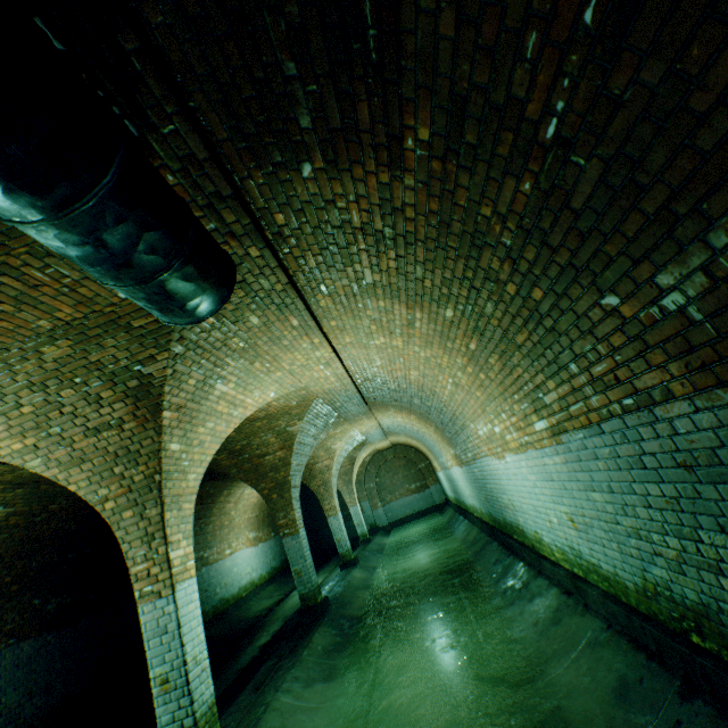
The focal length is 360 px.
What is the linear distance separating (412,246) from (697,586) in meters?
3.13

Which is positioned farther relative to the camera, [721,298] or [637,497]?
[637,497]

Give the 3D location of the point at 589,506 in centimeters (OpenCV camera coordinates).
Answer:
(214, 136, 346)

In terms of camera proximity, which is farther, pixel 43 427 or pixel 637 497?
pixel 43 427

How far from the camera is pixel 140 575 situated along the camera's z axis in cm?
437

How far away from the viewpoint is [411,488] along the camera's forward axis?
23.2 metres

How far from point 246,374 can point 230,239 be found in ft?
9.08

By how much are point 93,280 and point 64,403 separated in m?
1.83

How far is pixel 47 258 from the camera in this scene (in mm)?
2686

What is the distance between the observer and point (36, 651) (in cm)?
715

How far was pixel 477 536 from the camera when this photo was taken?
10477 mm

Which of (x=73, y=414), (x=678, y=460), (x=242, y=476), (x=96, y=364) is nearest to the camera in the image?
(x=678, y=460)

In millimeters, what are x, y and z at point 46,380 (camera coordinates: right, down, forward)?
(-3294, 171, 3771)

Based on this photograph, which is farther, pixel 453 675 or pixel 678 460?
pixel 453 675

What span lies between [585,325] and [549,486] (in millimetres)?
2664

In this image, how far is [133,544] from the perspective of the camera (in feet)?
14.6

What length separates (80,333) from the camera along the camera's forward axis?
11.4 ft

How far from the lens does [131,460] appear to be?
443 cm

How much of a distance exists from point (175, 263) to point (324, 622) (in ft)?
27.5

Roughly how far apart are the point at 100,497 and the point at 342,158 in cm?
479

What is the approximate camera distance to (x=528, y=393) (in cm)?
367

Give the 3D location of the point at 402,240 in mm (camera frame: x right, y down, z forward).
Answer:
(328, -1061, 3129)

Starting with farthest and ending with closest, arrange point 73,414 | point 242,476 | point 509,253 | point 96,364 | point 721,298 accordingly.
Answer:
1. point 242,476
2. point 73,414
3. point 96,364
4. point 509,253
5. point 721,298
